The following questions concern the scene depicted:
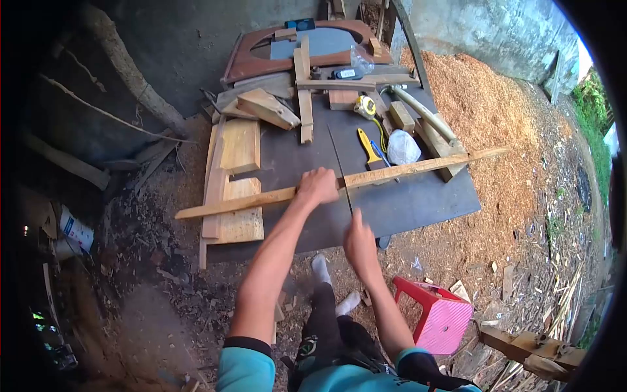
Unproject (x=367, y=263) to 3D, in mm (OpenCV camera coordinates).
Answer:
(91, 111, 343)

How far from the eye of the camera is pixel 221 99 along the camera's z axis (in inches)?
25.42

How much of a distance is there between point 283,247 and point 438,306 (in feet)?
2.529

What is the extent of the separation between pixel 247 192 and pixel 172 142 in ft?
4.789

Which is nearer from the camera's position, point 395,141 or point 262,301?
point 262,301

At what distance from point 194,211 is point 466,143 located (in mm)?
1831

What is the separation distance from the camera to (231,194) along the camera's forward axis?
479 mm

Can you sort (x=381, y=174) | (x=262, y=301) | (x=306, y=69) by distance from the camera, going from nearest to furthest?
1. (x=262, y=301)
2. (x=381, y=174)
3. (x=306, y=69)

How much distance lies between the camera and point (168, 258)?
1218mm

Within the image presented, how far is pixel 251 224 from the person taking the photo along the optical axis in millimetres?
452

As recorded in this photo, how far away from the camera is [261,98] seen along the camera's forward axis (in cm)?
51.3

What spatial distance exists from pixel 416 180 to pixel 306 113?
366 millimetres

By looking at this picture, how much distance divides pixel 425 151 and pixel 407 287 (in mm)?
722

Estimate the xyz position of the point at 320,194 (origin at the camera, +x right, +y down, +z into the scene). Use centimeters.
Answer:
(0.6, -1.6, 38.4)

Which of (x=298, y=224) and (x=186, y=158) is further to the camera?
(x=186, y=158)

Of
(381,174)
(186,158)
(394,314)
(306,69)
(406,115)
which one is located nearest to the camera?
(394,314)

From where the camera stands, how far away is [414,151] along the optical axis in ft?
1.657

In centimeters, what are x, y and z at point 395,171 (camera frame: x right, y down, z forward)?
(17.8, -7.2, 43.2)

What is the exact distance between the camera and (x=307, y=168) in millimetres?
513

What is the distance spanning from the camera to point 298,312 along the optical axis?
3.680 ft

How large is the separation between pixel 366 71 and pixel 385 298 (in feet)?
2.409

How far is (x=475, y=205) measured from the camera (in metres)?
0.473

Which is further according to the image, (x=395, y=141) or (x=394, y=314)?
(x=395, y=141)
